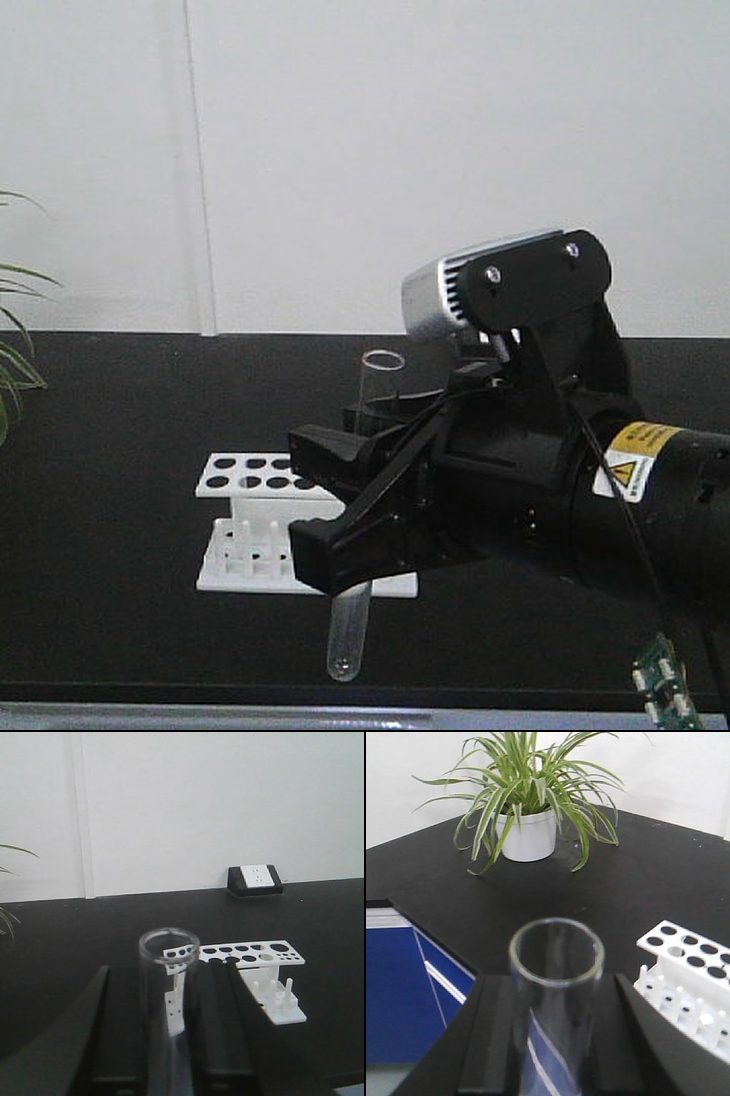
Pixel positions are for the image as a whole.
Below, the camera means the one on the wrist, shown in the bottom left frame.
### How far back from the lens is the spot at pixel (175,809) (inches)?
Somewhere near 41.4 inches.

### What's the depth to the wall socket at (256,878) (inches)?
Around 44.7 inches.

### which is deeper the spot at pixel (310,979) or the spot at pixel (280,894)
The spot at pixel (280,894) is the farther one.

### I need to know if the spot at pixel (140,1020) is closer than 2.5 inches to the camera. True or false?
false

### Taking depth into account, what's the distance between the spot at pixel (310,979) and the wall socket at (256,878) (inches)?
Close to 18.9 inches.

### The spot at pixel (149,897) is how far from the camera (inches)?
Roughly 42.9 inches.

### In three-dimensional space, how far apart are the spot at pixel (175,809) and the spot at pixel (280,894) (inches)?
Approximately 15.8 inches.

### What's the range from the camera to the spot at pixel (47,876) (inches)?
Roughly 41.0 inches.

